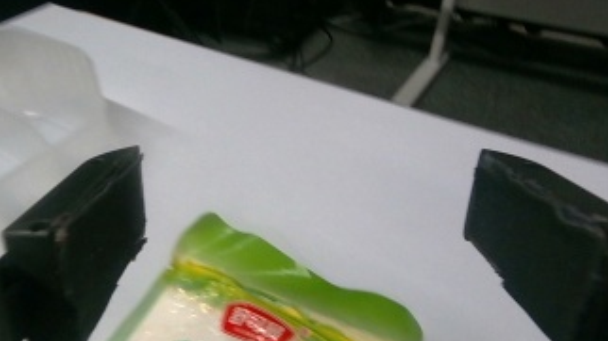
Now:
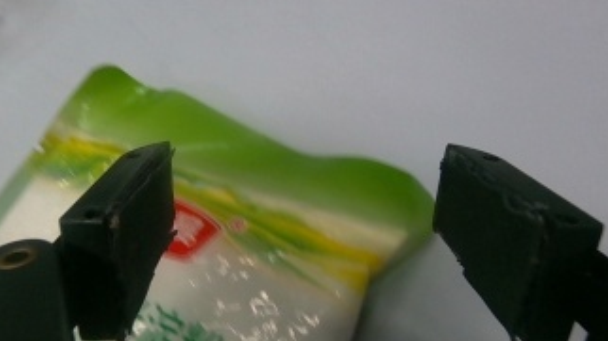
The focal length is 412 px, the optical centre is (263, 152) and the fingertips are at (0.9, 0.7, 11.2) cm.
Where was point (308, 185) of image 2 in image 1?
[343, 309]
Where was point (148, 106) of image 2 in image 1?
[235, 243]
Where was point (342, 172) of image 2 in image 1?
[362, 301]
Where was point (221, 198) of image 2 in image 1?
[293, 314]
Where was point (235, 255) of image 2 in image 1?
out of view
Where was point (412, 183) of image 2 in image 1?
[407, 313]
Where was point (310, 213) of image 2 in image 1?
[346, 328]
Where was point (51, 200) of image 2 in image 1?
[181, 306]
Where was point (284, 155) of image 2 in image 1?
[325, 286]
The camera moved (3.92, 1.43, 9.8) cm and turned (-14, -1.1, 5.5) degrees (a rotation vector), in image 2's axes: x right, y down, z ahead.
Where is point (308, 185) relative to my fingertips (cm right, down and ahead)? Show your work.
Match in image 1: (343, 309)
Lens distortion: small
Corrected for the turn = (343, 309) rotated by (14, 1.1, -5.5) degrees = (356, 194)
Disparity in x = 356 - 308 = 48 px
Pixels from centre = 356 - 263 = 93 px
Depth = (focal length * move right - pixels from centre * move ahead) / disparity = (412 * 3.92 - 93 * 9.8) / 48 = (1615.04 - 911.4) / 48 = 703.64 / 48 = 14.7 cm
Right of the camera = (x - centre x) * depth / focal length = (308 - 263) * 14.7 / 412 = 1.6 cm
Down from the camera = (y - centre y) * depth / focal length = (185 - 152) * 14.7 / 412 = 1.2 cm
Offset = (right, down, depth) - fingertips = (1.6, 1.2, 14.7) - (0.9, 0.7, 11.2) = (0.7, 0.5, 3.5) cm
Is that point where the fingertips would close? no
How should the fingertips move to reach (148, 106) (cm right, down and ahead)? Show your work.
Match in image 1: (235, 243)
Lens distortion: small
Corrected for the turn = (235, 243) rotated by (14, 1.1, -5.5) degrees = (247, 143)
Disparity in x = 247 - 148 = 99 px
Pixels from centre = 247 - 263 = -16 px
Depth = (focal length * move right - pixels from centre * move ahead) / disparity = (412 * 3.92 - (-16) * 9.8) / 99 = (1615.04 - (-156.8)) / 99 = 1771.84 / 99 = 17.9 cm
Right of the camera = (x - centre x) * depth / focal length = (148 - 263) * 17.9 / 412 = -5.0 cm
Down from the camera = (y - centre y) * depth / focal length = (106 - 152) * 17.9 / 412 = -2.0 cm
Offset = (right, down, depth) - fingertips = (-5.0, -2.0, 17.9) - (0.9, 0.7, 11.2) = (-5.9, -2.7, 6.7) cm
Is that point where the fingertips would close? no
